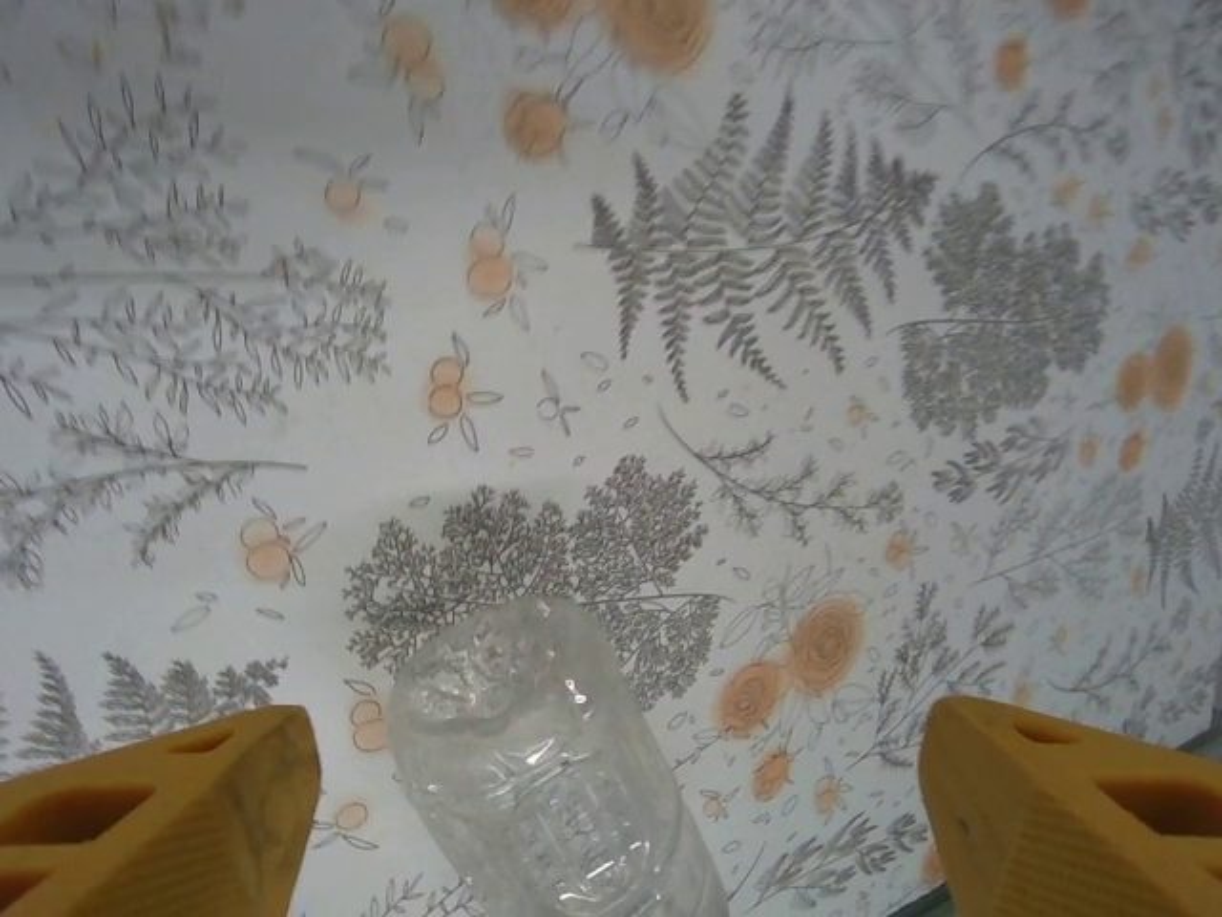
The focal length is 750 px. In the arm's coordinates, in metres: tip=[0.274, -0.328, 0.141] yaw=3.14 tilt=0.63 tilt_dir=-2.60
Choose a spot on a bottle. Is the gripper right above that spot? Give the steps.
Bottle: at (541, 784)
Where the gripper would land: (368, 538)
Offset right in the image ≈ 0.022 m
Offset up in the image ≈ -0.051 m
Image right, in the arm's axes = (cos(yaw), sin(yaw)) = (cos(3.14), sin(3.14)) = (-1.000, 0.002)
Image up, in the arm's axes = (-sin(yaw), cos(yaw)) = (-0.002, -1.000)
Move = offset right · image right + offset up · image up = 0.022 · (-1.000, 0.002) + (-0.051) · (-0.002, -1.000) = (-0.022, 0.051) m
Target = tip + move = (0.274, -0.328) + (-0.022, 0.051) = (0.252, -0.277) m
Distance to move = √((-0.022)² + 0.051²) = 0.056 m
Lined up (within 0.02 m)? 0.056 ≥ 0.02, so no
